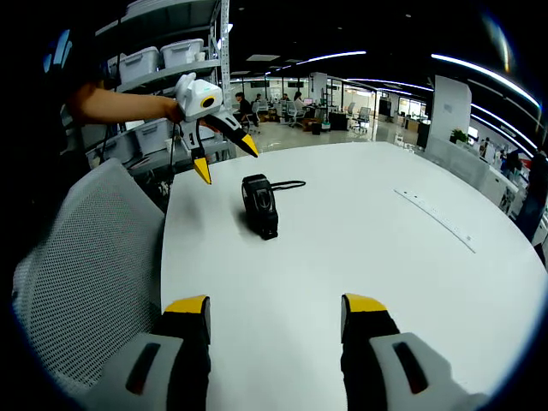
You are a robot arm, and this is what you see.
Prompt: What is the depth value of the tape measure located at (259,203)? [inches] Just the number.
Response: 11.3

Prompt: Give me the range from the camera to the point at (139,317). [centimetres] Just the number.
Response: 17.4

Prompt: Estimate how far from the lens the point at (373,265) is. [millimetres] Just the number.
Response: 241

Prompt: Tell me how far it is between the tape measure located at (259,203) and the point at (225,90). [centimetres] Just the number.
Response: 91.5

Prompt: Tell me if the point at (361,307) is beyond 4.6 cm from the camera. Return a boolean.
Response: true

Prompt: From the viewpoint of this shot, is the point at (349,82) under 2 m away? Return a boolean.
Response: false

